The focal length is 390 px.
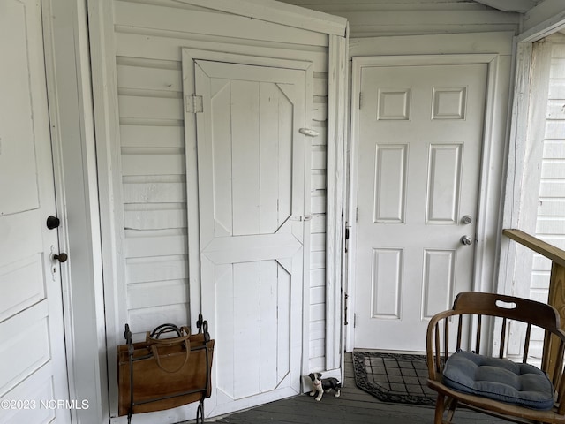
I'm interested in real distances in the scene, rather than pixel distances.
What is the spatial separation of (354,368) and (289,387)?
54 centimetres

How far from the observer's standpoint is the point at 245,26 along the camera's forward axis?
1.96 m

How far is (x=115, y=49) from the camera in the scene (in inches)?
69.0

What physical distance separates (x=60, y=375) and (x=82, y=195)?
821mm

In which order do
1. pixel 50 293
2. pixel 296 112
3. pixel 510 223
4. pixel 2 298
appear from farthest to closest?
pixel 510 223 > pixel 296 112 > pixel 50 293 > pixel 2 298

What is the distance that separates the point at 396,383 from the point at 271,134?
1.72 meters

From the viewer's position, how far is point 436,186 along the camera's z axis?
2.64 meters

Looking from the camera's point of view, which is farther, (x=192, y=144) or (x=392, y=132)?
(x=392, y=132)

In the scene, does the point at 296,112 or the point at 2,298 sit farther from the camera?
the point at 296,112

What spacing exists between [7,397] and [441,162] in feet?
8.56

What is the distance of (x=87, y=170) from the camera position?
1716mm

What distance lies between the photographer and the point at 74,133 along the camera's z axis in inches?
66.3

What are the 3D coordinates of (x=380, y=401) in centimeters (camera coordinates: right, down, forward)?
(57, 111, 228)

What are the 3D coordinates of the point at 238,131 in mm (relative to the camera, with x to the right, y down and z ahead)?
(-227, -419, 2021)

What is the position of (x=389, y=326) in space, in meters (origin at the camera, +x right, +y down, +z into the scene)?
(0.78, 0.83, 2.82)

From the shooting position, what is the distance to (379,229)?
2734 millimetres

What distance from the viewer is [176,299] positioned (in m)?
2.01

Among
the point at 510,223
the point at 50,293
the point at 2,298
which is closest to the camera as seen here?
the point at 2,298

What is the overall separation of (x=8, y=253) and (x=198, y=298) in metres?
0.87

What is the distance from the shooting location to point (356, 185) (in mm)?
2697

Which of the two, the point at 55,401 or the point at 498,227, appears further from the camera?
the point at 498,227

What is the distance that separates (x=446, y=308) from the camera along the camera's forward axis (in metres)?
2.75

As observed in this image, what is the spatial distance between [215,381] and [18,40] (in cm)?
181
